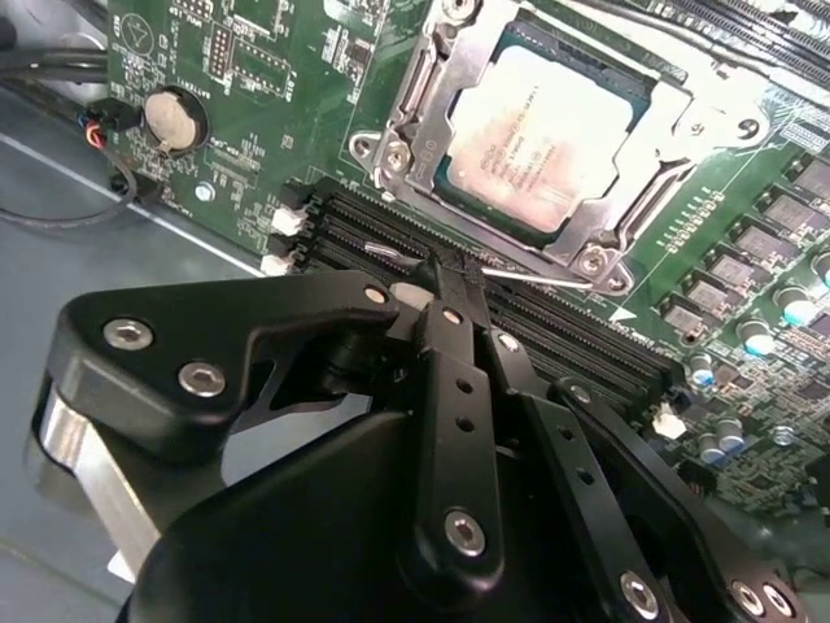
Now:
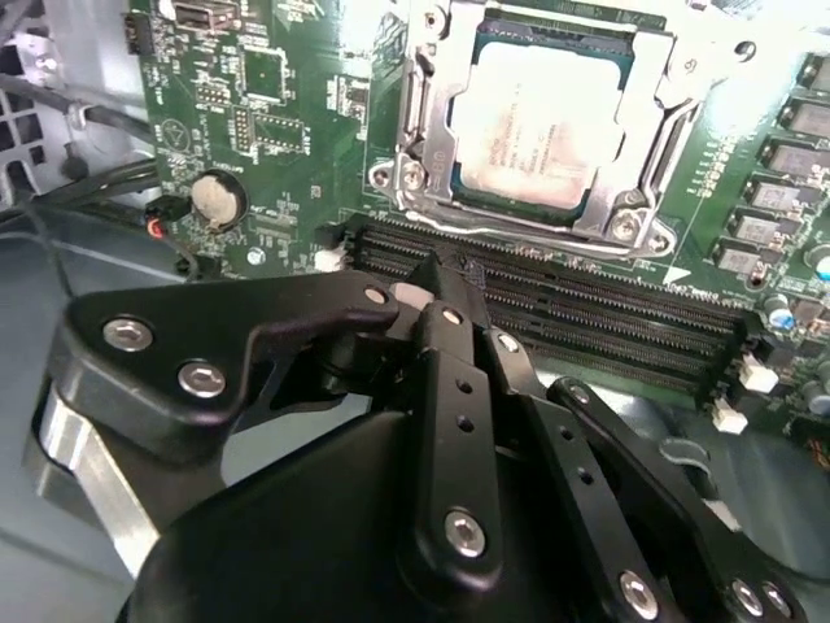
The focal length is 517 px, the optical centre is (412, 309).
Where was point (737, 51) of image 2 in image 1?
[741, 126]
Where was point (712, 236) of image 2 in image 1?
[665, 289]
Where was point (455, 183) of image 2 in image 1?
[439, 176]
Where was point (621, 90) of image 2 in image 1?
[628, 132]
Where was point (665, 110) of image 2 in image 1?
[662, 164]
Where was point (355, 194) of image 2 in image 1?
[330, 156]
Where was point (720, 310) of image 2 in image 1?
[652, 357]
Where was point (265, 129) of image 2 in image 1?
[245, 59]
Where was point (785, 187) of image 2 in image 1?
[743, 264]
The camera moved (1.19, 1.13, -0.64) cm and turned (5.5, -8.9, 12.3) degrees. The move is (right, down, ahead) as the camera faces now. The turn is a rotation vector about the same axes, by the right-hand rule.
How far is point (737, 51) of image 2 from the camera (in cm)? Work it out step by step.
Match in image 1: (741, 126)
Lens distortion: small
Without the rotation = (741, 126) rotated by (-5.5, 8.9, -12.3) degrees = (803, 84)
Shift in x = 803 - 737 = 66 px
Pixels from centre = 803 - 412 = 391 px
Depth = (focal length · move right - pixels from centre · move ahead) / shift = (517 · 1.19 - 391 · (-0.64)) / 66 = (615.23 - (-250.24)) / 66 = 865.47 / 66 = 13.1 cm
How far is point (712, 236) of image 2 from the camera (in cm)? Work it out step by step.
Match in image 1: (665, 289)
Lens distortion: small
Without the rotation = (665, 289) rotated by (-5.5, 8.9, -12.3) degrees = (766, 271)
Shift in x = 766 - 712 = 54 px
Pixels from centre = 766 - 412 = 354 px
Depth = (focal length · move right - pixels from centre · move ahead) / shift = (517 · 1.19 - 354 · (-0.64)) / 54 = (615.23 - (-226.56)) / 54 = 841.79 / 54 = 15.6 cm
